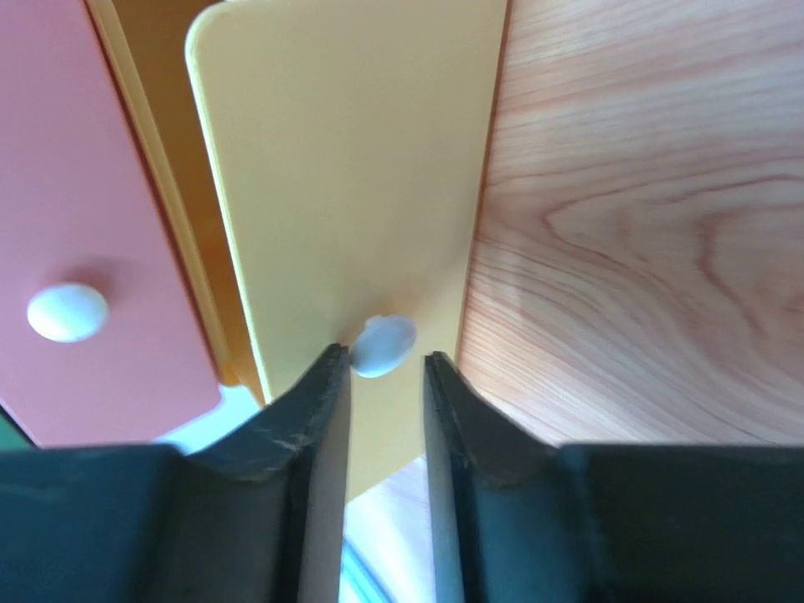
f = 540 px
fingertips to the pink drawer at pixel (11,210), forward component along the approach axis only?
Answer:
Roughly 3.2 cm
